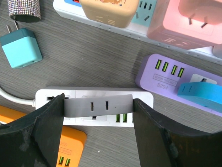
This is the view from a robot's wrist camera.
How far does the camera sit from the grey plug at pixel (98, 105)? (in mm)
131
ok so the spot at (114, 128) and the small teal plug at pixel (20, 47), which one is further away from the camera in this shot
spot at (114, 128)
Distance between the small teal plug at pixel (20, 47) and the purple strip at pixel (164, 74) please
(in mm)
193
between the short white power strip at pixel (103, 92) and the spot at (107, 142) which is further from camera
spot at (107, 142)
Check which of the purple strip at pixel (164, 74) and the spot at (130, 147) is farther from the camera.
spot at (130, 147)
